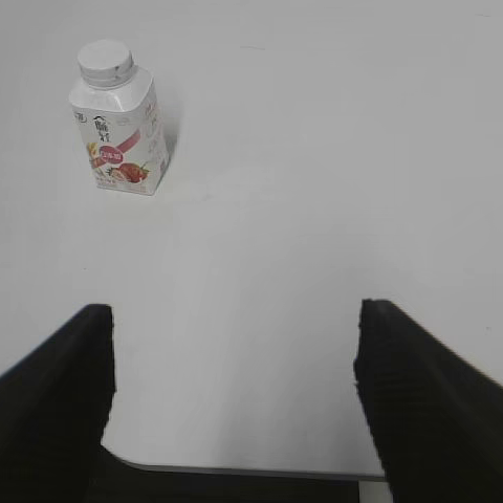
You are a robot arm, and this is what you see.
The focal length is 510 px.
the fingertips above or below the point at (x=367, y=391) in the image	above
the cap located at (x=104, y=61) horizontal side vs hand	left
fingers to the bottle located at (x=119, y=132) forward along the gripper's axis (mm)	295
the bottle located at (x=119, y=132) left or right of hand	left
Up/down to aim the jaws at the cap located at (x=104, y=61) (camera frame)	up
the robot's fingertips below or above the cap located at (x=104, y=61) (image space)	below
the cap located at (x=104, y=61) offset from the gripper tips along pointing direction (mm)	287
